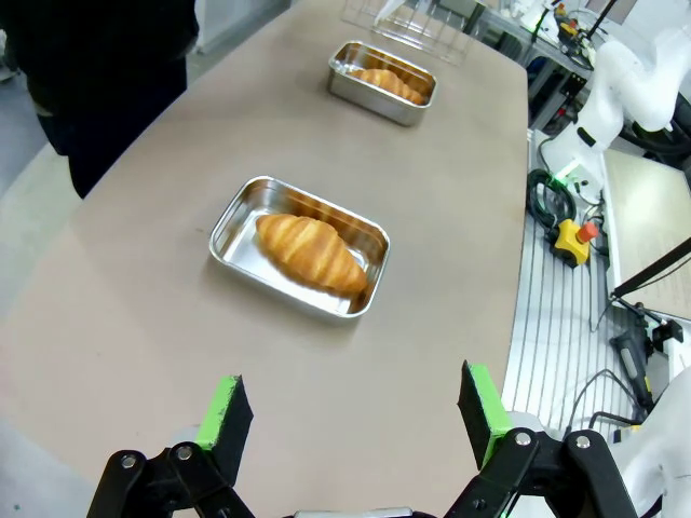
Pick the nearer of the point at (349,30) and the point at (674,176). Answer in a sentence.
=> That would be the point at (349,30).
So which is further, the point at (482,160) or the point at (553,117)? Answer in a sentence.
=> The point at (553,117) is the more distant one.
the depth at the point at (584,373)? Answer in a sentence.
=> That's 26.7 inches.
